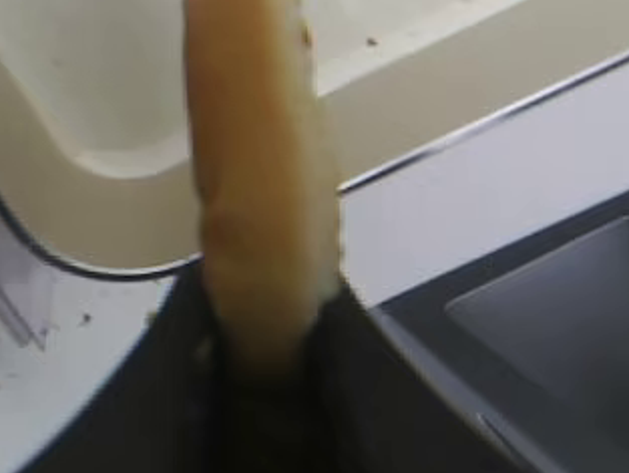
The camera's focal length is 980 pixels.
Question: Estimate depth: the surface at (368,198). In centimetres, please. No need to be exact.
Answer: about 25 centimetres

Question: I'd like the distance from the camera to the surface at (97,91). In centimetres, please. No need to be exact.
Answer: about 21 centimetres

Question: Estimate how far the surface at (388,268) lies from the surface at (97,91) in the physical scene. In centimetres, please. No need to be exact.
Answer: about 10 centimetres

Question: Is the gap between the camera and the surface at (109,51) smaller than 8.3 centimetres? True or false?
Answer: false

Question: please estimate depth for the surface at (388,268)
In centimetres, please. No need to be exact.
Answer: about 26 centimetres

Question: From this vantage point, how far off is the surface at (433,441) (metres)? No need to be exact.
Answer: about 0.08 metres

